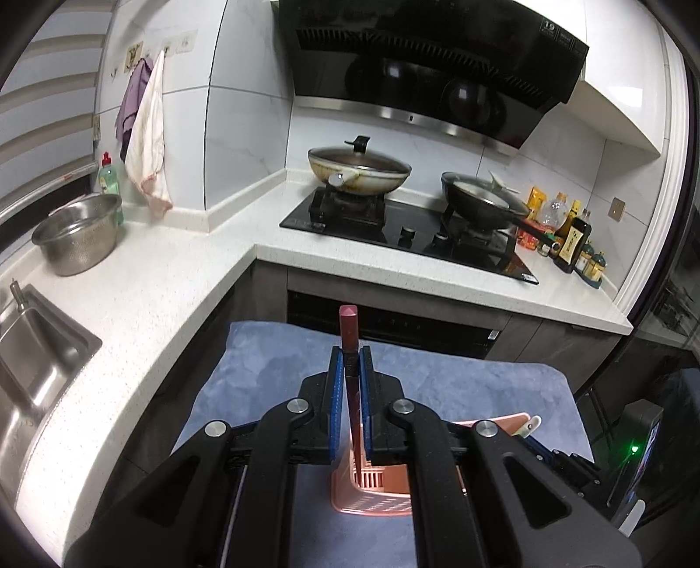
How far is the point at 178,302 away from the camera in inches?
15.02

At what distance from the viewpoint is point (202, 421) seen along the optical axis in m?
0.288

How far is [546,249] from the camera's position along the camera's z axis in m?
0.891

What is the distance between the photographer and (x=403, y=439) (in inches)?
2.59

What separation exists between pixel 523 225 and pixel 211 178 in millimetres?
799

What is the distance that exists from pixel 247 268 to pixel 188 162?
29.8 cm

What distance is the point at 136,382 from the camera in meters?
0.246

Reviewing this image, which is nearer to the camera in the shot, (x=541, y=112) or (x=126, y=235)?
(x=126, y=235)

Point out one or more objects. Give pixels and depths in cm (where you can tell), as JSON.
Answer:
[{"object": "sink", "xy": [31, 363]}, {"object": "dark red chopstick", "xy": [349, 349], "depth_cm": 11.9}, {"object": "holder", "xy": [371, 493], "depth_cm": 15.0}]

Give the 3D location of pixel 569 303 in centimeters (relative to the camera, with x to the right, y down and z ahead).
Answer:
(66.6, 5.9, 61.8)

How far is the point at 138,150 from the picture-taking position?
0.421m

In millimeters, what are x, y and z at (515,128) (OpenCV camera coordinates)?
(602, -568, 726)

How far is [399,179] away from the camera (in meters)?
0.720

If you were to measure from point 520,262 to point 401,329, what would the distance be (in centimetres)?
46.7

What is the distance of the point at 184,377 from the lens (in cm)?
37.2

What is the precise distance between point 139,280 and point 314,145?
0.850 metres

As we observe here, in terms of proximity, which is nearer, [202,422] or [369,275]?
[202,422]

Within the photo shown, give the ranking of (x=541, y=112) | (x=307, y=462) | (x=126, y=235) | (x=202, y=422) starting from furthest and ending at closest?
(x=541, y=112) → (x=126, y=235) → (x=202, y=422) → (x=307, y=462)
